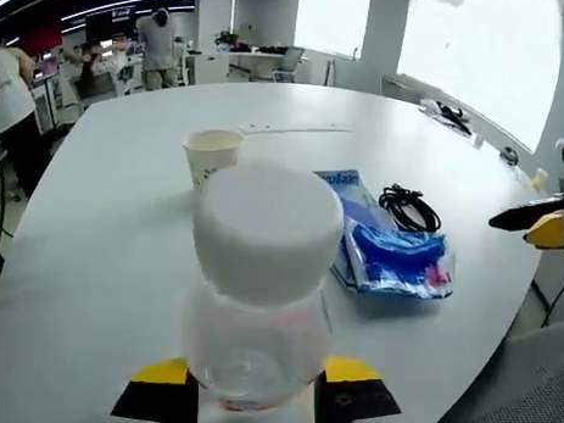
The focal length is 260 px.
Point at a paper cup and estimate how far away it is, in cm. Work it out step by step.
Pixel: (212, 154)
Edges: (188, 161), (239, 147)
Apparent span = √((239 - 188)² + (161 - 147)²) = 53 px
Physical span ≈ 6.0 cm
Depth = focal length × physical span / apparent span = 260 × 6.0 / 53 = 29.4 cm
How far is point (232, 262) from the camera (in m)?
0.052
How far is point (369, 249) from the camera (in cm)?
23.2
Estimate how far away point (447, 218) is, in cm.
36.4
